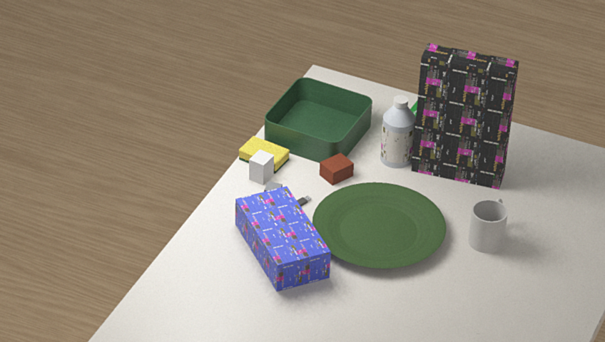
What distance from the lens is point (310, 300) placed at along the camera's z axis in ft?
10.91

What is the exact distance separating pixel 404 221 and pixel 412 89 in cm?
168.5

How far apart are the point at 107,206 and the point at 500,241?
5.067 feet

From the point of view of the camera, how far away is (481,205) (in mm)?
3458

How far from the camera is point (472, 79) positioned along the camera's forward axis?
11.364 ft

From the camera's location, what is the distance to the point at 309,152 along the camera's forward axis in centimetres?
365.7

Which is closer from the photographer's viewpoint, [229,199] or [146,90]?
[229,199]

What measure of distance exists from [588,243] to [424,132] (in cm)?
40.3

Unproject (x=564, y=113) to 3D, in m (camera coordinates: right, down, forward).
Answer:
(0.764, -0.167, 5.086)

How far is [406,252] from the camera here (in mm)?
3434

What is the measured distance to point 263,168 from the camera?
356.9 cm

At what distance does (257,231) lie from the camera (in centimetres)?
337.6

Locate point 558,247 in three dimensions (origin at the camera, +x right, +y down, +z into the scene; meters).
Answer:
(0.509, 0.153, 3.470)

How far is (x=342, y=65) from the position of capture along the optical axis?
524.3 centimetres

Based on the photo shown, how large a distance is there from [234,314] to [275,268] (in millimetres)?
118

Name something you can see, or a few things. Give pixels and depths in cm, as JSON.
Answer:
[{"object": "block", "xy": [261, 167], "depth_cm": 357.0}, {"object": "box", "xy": [282, 239], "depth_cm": 336.0}]

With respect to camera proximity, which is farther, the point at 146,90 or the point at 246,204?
the point at 146,90

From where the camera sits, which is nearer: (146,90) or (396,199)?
(396,199)
